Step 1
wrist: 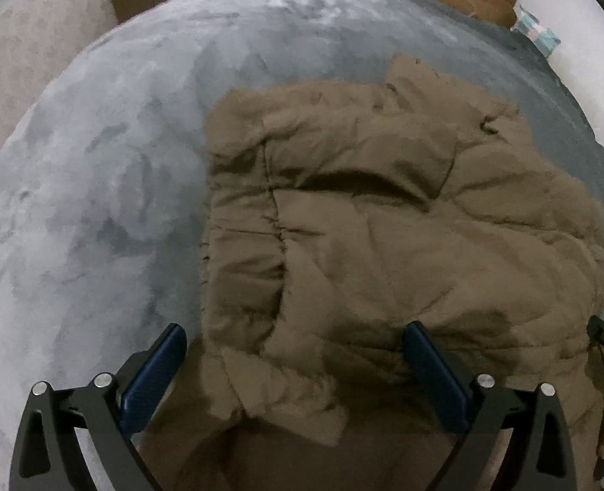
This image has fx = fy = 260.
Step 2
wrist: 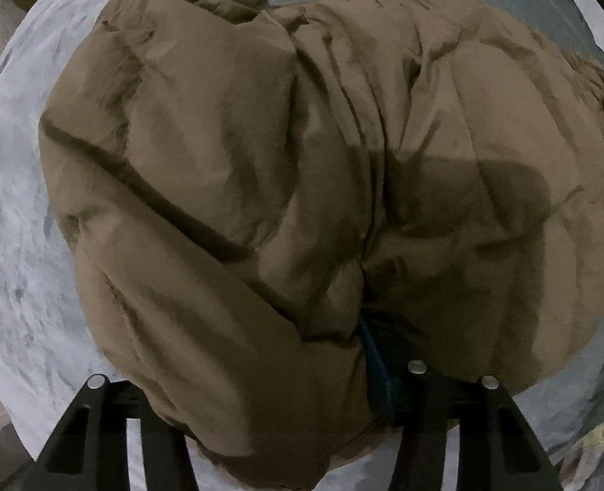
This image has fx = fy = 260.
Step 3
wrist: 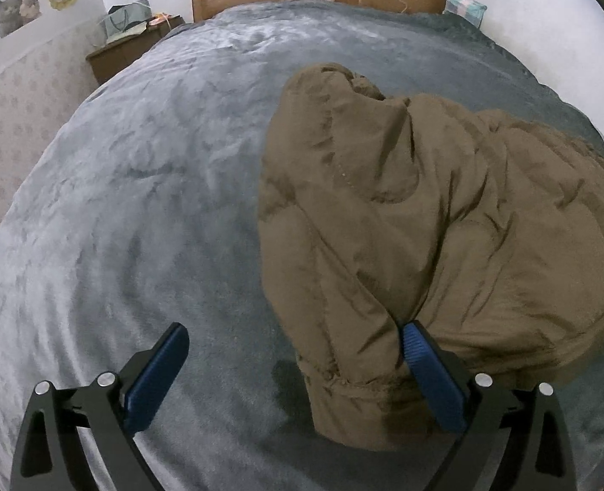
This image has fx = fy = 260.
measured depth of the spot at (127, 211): 22.0 cm
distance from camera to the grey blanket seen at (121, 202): 22.8 cm
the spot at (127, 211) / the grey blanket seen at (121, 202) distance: 2.2 cm
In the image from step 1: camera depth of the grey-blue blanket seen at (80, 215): 14.8 cm
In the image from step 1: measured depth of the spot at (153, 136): 18.5 cm
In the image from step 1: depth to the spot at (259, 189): 13.6 cm
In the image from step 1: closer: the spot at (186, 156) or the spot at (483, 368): the spot at (483, 368)
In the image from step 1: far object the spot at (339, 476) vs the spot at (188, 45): the spot at (188, 45)
